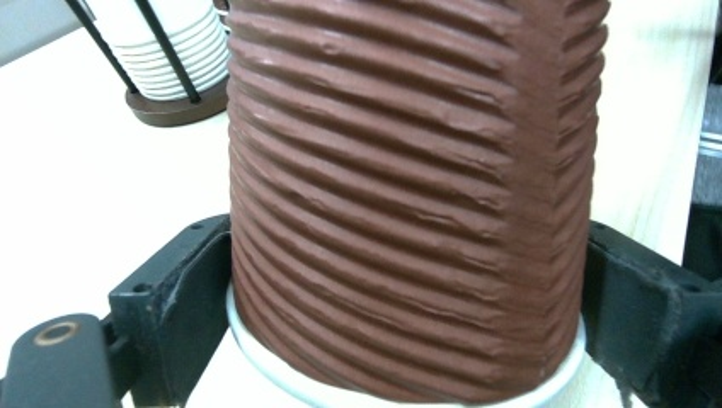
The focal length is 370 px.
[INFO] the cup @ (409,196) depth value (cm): 5.2
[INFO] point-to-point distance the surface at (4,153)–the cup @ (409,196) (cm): 35.5
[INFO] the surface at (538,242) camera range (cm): 5.5
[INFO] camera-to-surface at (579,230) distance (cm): 6.3
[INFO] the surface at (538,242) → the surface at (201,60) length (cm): 25.7
